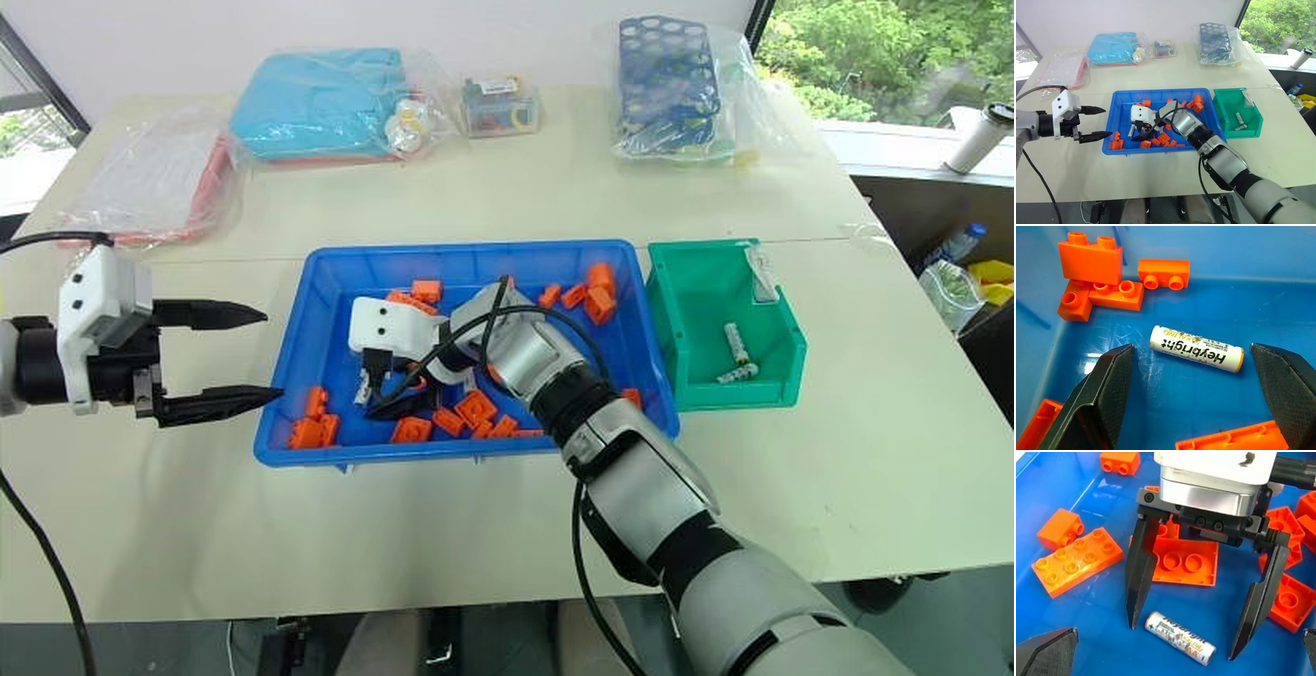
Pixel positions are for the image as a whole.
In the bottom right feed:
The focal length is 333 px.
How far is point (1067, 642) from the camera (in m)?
0.093
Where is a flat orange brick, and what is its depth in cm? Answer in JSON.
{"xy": [1186, 566], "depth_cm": 22.2}
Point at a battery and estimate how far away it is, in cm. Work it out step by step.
Position in the image: (1181, 636)
Edges: (1147, 618), (1211, 657)
Size in pixels = √((1211 − 1147)² + (657 − 618)²) = 75 px
Real size ≈ 4.6 cm
Distance from the camera = focal length × real size ÷ size in pixels = 333 × 4.6 ÷ 75 = 20.4 cm
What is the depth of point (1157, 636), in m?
0.214
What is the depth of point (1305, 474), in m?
0.130
